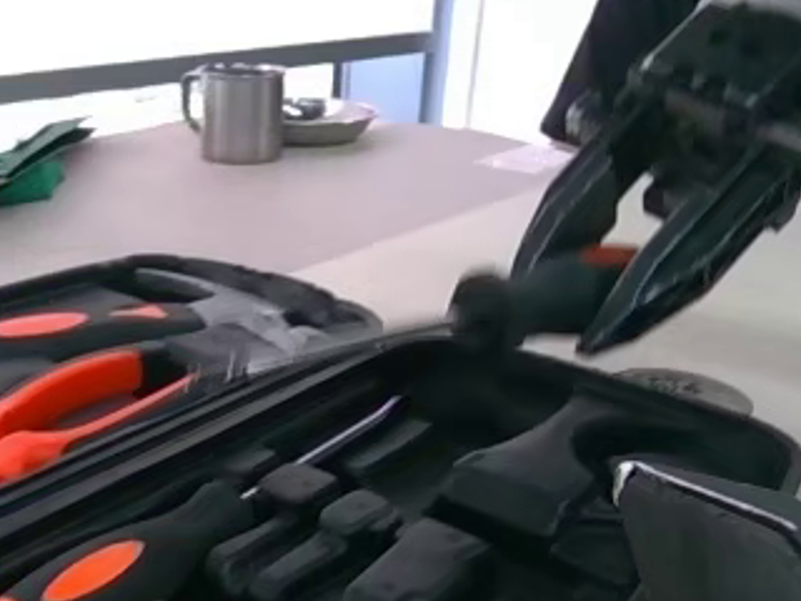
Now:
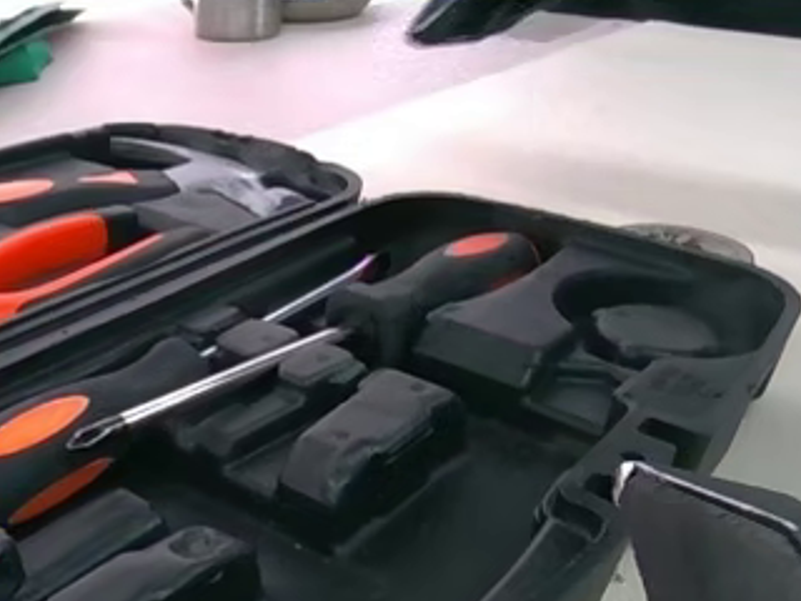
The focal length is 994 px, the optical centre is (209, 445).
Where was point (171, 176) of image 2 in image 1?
[197, 310]
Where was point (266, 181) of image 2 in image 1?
[289, 318]
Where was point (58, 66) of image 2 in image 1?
[71, 184]
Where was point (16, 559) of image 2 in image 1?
out of view
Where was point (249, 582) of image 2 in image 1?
out of view
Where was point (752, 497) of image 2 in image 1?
on the gripper
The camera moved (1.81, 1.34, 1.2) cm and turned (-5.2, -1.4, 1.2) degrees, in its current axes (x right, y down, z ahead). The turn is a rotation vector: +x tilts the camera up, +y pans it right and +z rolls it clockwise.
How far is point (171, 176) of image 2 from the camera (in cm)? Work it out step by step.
In image 1: (197, 310)
Lens distortion: small
Corrected for the turn = (197, 310) rotated by (5.2, 1.4, -1.2) degrees = (217, 217)
Shift in x = 217 - 171 = 46 px
Pixels from centre = 217 - 209 = 8 px
Depth = (focal length * move right - pixels from centre * move ahead) / shift = (994 * 1.81 - 8 * 1.2) / 46 = (1799.14 - 9.6) / 46 = 1789.54 / 46 = 38.9 cm
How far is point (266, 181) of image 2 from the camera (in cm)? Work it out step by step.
In image 1: (289, 318)
Lens distortion: small
Corrected for the turn = (289, 318) rotated by (5.2, 1.4, -1.2) degrees = (311, 223)
Shift in x = 311 - 266 = 45 px
Pixels from centre = 311 - 209 = 102 px
Depth = (focal length * move right - pixels from centre * move ahead) / shift = (994 * 1.81 - 102 * 1.2) / 45 = (1799.14 - 122.4) / 45 = 1676.74 / 45 = 37.3 cm
